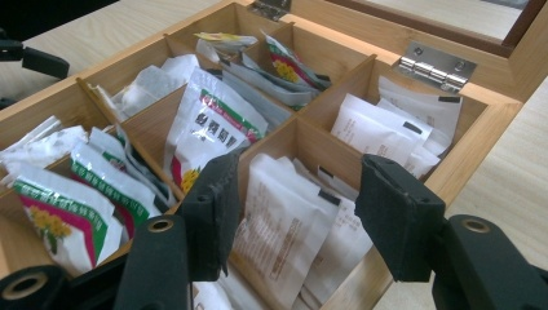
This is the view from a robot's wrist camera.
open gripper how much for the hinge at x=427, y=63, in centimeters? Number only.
1.9
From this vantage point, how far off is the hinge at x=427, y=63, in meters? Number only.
0.162
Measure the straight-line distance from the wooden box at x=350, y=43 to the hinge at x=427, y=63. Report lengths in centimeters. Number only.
4.8
